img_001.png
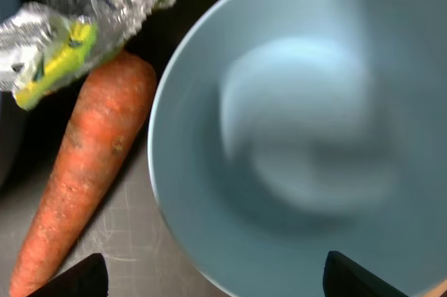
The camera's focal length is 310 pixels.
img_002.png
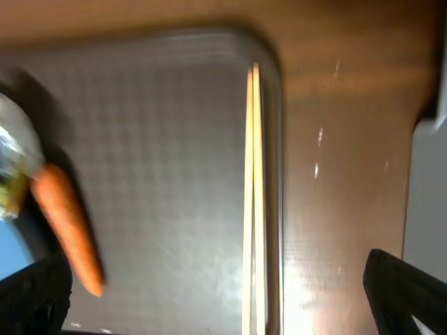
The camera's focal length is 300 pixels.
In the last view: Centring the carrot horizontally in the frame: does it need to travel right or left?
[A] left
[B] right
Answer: B
